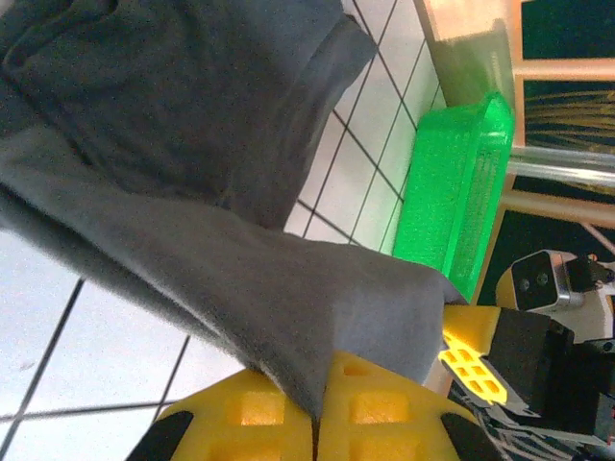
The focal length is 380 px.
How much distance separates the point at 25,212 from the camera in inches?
6.10

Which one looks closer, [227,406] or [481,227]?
[227,406]

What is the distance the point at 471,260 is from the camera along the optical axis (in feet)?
2.317

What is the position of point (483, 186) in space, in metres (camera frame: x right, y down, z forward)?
(0.328, -0.085, 0.697)

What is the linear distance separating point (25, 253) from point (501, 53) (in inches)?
23.61

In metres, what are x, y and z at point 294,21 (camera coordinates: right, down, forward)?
(-0.009, -0.172, 0.307)

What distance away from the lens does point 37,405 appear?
218 mm

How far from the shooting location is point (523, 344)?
227 mm

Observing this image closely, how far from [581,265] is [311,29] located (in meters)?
0.282

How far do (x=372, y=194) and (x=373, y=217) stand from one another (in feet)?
0.117

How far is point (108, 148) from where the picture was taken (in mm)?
210

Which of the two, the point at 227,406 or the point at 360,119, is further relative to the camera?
the point at 360,119

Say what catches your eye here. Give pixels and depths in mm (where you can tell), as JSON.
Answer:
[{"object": "green basket", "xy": [456, 193], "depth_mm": 506}, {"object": "cloth", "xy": [232, 221]}]

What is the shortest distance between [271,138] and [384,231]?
0.293 meters

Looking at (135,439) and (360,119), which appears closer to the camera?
(135,439)

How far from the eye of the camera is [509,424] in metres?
0.243

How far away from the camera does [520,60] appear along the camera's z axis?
53.3 cm

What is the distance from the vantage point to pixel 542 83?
0.559 m
